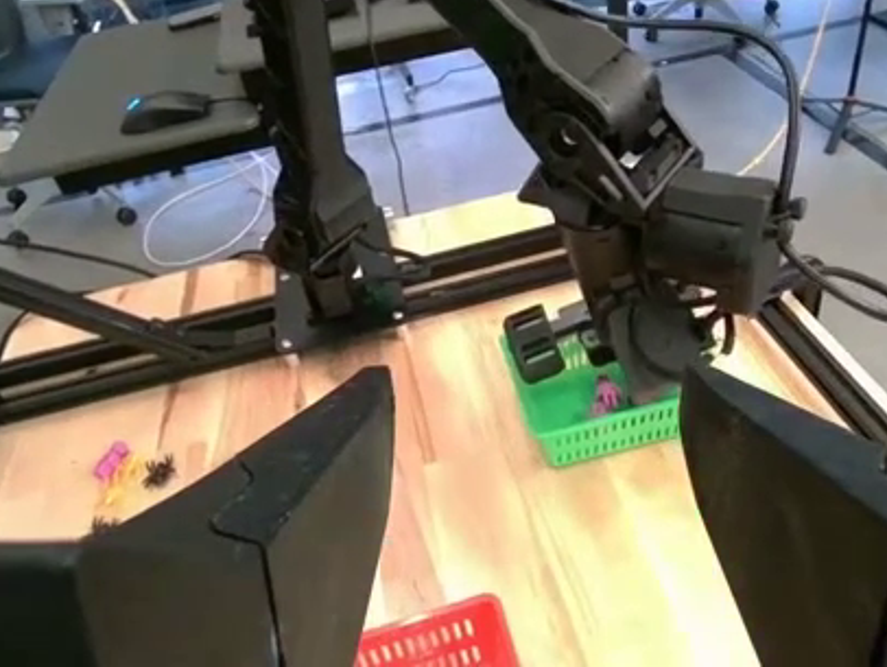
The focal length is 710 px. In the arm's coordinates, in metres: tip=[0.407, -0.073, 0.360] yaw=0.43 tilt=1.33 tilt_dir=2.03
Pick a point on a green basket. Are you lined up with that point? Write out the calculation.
Green basket: at (577, 438)
Spot straight below the gripper: below the image
Error right in the image ≈ 0.017 m
Error up in the image ≈ 0.274 m
Image right, in the arm's axes = (cos(yaw), sin(yaw)) = (cos(0.43), sin(0.43)) = (0.909, 0.417)
Image up, in the arm's axes = (-sin(yaw), cos(yaw)) = (-0.417, 0.909)
Move = error right × image right + error up × image up = 0.017 × (0.909, 0.417) + 0.274 × (-0.417, 0.909) = (-0.099, 0.256) m
Target = tip + move = (0.407, -0.073) + (-0.099, 0.256) = (0.308, 0.183) m
Length of the move = √((-0.099)² + 0.256²) = 0.274 m
Lined up (within 0.02 m)? 0.274 ≥ 0.02, so no
